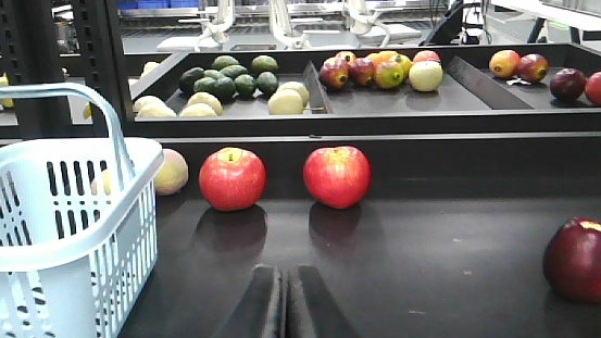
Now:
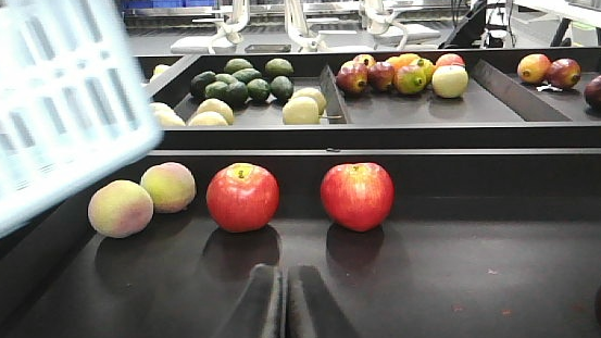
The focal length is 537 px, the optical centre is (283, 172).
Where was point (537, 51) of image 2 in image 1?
[507, 47]
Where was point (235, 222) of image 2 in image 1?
[225, 201]
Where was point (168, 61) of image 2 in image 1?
[157, 58]
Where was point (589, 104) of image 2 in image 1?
[554, 96]
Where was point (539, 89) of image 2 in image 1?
[509, 83]
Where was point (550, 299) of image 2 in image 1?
[506, 261]
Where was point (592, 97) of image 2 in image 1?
[557, 89]
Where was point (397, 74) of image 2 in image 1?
[376, 69]
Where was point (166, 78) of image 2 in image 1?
[157, 74]
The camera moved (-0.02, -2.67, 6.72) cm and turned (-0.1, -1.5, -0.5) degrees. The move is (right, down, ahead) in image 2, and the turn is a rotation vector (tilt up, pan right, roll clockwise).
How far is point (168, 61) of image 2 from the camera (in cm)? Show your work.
Same point in image 1: (157, 58)
Lens distortion: small
Corrected for the turn = (157, 58) rotated by (0.1, 1.5, 0.5) degrees = (173, 57)
Disparity in x = 173 - 168 = 5 px, too small to triangulate
Depth: about 160.6 cm
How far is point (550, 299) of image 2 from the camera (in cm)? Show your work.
Same point in image 1: (506, 261)
Lens distortion: small
Corrected for the turn = (506, 261) rotated by (0.1, 1.5, 0.5) degrees = (522, 263)
Disparity in y = 263 - 299 = -36 px
Pixels from centre = 263 - 172 = 91 px
Depth = (focal length * move down - pixels from centre * move ahead) / disparity = (537 * (-2.67) - 91 * 6.72) / (-36) = (-1433.79 - 611.52) / (-36) = -2045.31 / (-36) = 56.8 cm
